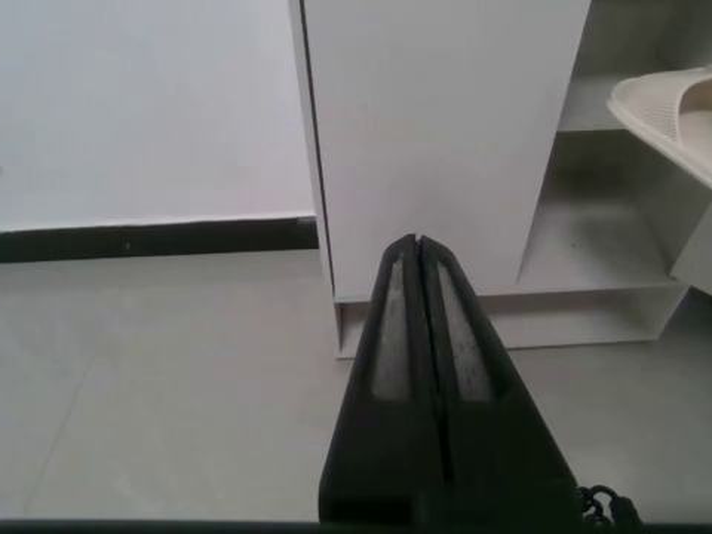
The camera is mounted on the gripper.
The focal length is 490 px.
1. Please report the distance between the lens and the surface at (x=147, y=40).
74.3 centimeters
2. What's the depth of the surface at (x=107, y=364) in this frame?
82.8 centimeters
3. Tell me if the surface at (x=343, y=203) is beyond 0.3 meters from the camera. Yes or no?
Yes
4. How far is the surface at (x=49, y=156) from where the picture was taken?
86.4 centimeters
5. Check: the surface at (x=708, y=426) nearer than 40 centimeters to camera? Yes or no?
No
